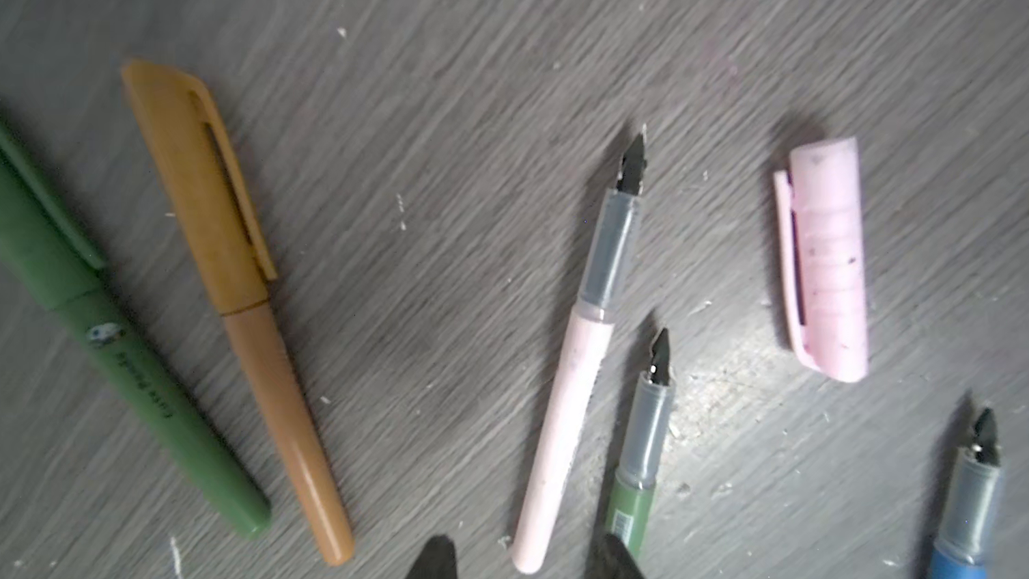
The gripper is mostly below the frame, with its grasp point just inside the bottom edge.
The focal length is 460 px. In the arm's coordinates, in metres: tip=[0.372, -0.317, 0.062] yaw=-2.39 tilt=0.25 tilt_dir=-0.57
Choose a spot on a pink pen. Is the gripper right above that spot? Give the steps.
Pink pen: pixel (562, 424)
Where the gripper would land: (523, 444)
Gap right in the image ≈ 0.011 m
Gap up in the image ≈ 0.012 m
Image right, in the arm's axes = (cos(yaw), sin(yaw)) = (cos(-2.39), sin(-2.39)) = (-0.731, -0.683)
Image up, in the arm's axes = (-sin(yaw), cos(yaw)) = (0.683, -0.731)
Move = gap right × image right + gap up × image up = 0.011 × (-0.731, -0.683) + 0.012 × (0.683, -0.731) = (0.000, -0.016) m
Goal = tip + move = (0.372, -0.317) + (0.000, -0.016) = (0.372, -0.333) m
Length of the move = √(0.000² + (-0.016)²) = 0.016 m
Lined up (within 0.02 m)? 0.016 < 0.02, so yes
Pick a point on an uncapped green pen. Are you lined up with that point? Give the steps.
Uncapped green pen: pixel (635, 472)
Where the gripper would land: (523, 444)
Gap right in the image ≈ 0.032 m
Gap up in the image ≈ -0.002 m
Image right, in the arm's axes = (cos(yaw), sin(yaw)) = (cos(-2.39), sin(-2.39)) = (-0.731, -0.683)
Image up, in the arm's axes = (-sin(yaw), cos(yaw)) = (0.683, -0.731)
Move = gap right × image right + gap up × image up = 0.032 × (-0.731, -0.683) + (-0.002) × (0.683, -0.731) = (-0.025, -0.020) m
Goal = tip + move = (0.372, -0.317) + (-0.025, -0.020) = (0.347, -0.337) m
Length of the move = √((-0.025)² + (-0.020)²) = 0.032 m
Lined up (within 0.02 m)? 0.032 ≥ 0.02, so no
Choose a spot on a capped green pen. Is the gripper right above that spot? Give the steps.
Capped green pen: pixel (62, 293)
Where the gripper would land: (523, 444)
Gap right in the image ≈ -0.123 m
Gap up in the image ≈ 0.046 m
Image right, in the arm's axes = (cos(yaw), sin(yaw)) = (cos(-2.39), sin(-2.39)) = (-0.731, -0.683)
Image up, in the arm's axes = (-sin(yaw), cos(yaw)) = (0.683, -0.731)
Move = gap right × image right + gap up × image up = -0.123 × (-0.731, -0.683) + 0.046 × (0.683, -0.731) = (0.121, 0.050) m
Goal = tip + move = (0.372, -0.317) + (0.121, 0.050) = (0.493, -0.267) m
Length of the move = √(0.121² + 0.050²) = 0.131 m
Lined up (within 0.02 m)? 0.131 ≥ 0.02, so no
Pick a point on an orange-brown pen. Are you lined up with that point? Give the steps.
Orange-brown pen: pixel (250, 338)
Where the gripper would land: (523, 444)
Gap right in the image ≈ -0.073 m
Gap up in the image ≈ 0.034 m
Image right, in the arm's axes = (cos(yaw), sin(yaw)) = (cos(-2.39), sin(-2.39)) = (-0.731, -0.683)
Image up, in the arm's axes = (-sin(yaw), cos(yaw)) = (0.683, -0.731)
Move = gap right × image right + gap up × image up = -0.073 × (-0.731, -0.683) + 0.034 × (0.683, -0.731) = (0.077, 0.025) m
Goal = tip + move = (0.372, -0.317) + (0.077, 0.025) = (0.449, -0.292) m
Length of the move = √(0.077² + 0.025²) = 0.081 m
Lined up (within 0.02 m)? 0.081 ≥ 0.02, so no
